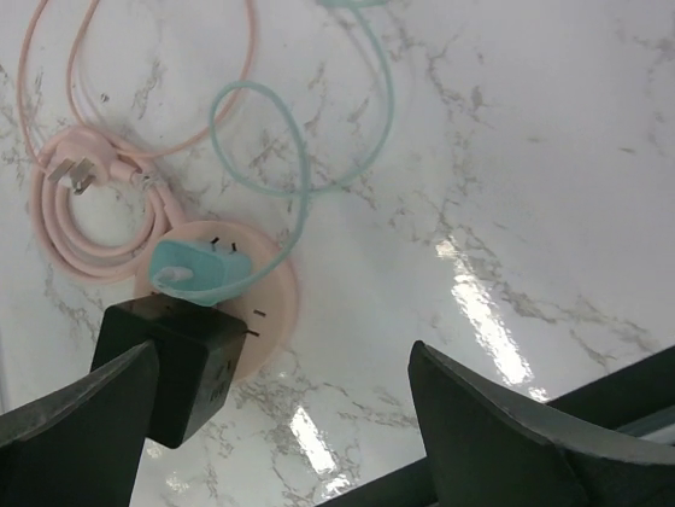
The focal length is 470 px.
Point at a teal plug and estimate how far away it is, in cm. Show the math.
Position in the image: (183, 266)
Endpoints: (150, 261), (241, 279)
Span in the image = √((241 - 150)² + (279 - 261)²) = 93 px
Real span ≈ 4.8 cm
Depth = focal length × real span / span in the image = 470 × 4.8 / 93 = 24.3 cm
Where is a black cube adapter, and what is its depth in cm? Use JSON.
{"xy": [197, 341], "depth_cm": 22.5}
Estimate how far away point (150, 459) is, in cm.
34.0
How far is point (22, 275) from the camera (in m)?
0.35
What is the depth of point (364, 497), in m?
0.31
